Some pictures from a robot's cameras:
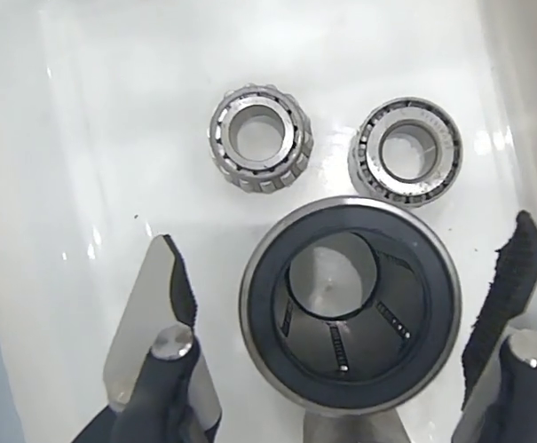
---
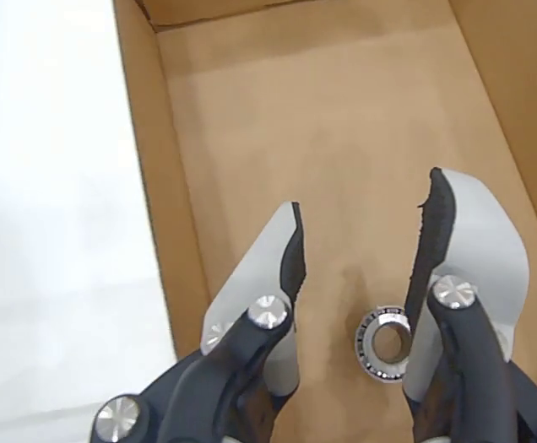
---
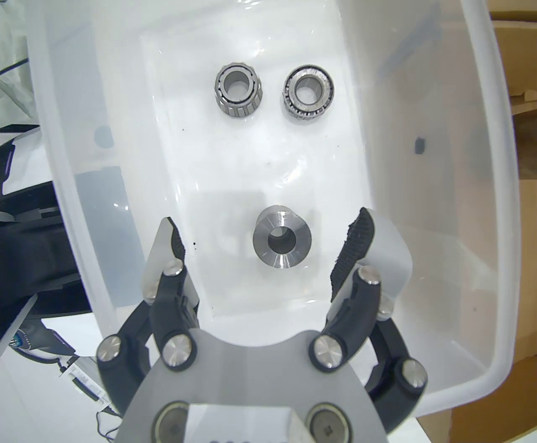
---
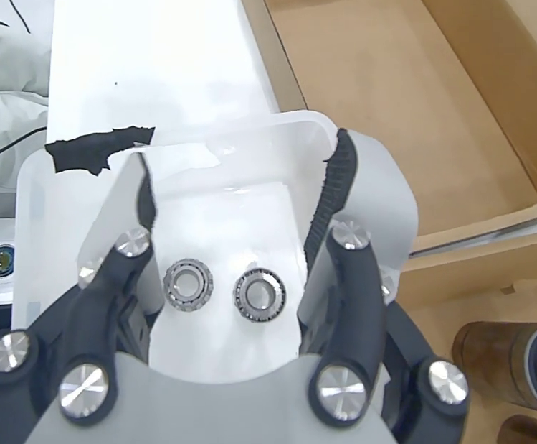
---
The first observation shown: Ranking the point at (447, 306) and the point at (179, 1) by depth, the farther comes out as the point at (179, 1).
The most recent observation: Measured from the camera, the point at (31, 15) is 96.9 centimetres away.
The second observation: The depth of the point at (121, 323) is 23.5 centimetres.
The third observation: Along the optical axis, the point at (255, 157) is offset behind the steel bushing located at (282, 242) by 3.8 centimetres.
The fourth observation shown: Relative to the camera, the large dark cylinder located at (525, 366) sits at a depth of 21.3 centimetres.
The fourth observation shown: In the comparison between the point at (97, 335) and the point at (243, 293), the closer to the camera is the point at (97, 335).
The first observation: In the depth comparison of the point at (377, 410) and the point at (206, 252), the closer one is the point at (377, 410).
